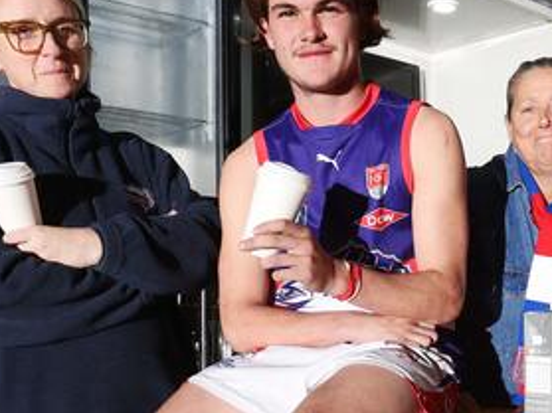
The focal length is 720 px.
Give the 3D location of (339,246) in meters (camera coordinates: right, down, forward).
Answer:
(0.12, 0.07, 1.32)

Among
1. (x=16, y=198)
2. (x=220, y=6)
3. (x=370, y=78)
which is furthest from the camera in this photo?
(x=370, y=78)

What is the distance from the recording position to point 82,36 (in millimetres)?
1415

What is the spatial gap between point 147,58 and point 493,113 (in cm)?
235

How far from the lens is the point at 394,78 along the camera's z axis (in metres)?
5.02

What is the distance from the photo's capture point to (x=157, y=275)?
1225mm

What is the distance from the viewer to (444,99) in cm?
512

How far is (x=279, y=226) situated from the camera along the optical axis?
3.40ft

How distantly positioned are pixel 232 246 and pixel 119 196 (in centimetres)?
22

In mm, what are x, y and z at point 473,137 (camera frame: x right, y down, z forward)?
(1391, -490, 4939)

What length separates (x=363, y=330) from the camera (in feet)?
3.89

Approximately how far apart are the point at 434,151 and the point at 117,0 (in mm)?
2601

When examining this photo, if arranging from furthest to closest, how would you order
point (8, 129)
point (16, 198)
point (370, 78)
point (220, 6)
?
point (370, 78) → point (220, 6) → point (8, 129) → point (16, 198)

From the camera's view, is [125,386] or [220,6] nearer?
[125,386]

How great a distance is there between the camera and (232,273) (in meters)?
1.34

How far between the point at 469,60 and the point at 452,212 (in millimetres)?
4007

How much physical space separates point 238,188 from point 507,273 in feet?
2.46

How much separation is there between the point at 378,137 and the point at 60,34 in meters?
0.59

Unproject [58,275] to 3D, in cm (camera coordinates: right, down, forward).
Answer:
(-34, 11, 120)

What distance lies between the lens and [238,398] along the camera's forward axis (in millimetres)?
1234

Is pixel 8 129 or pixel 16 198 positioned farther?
pixel 8 129

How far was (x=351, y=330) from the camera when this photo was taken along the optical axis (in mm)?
1188

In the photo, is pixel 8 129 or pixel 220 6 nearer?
pixel 8 129
